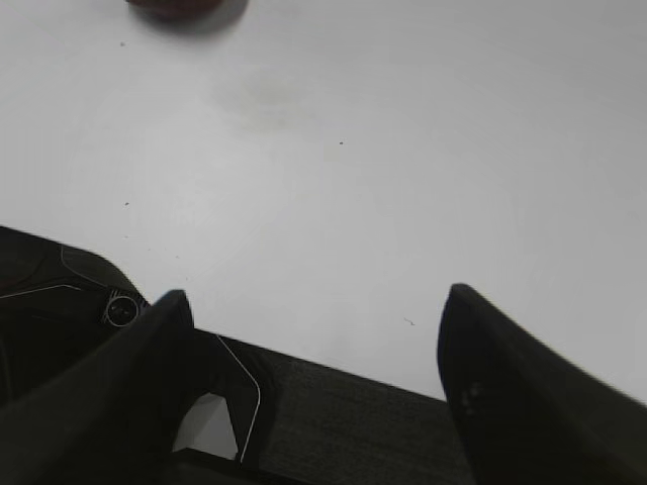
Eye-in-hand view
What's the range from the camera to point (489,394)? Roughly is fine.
0.09 m
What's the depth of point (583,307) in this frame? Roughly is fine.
0.28 m
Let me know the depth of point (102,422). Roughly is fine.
0.07 m
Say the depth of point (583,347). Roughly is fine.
0.28 m
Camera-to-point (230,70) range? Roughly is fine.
0.30 m
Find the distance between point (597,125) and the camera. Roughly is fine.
0.30 m
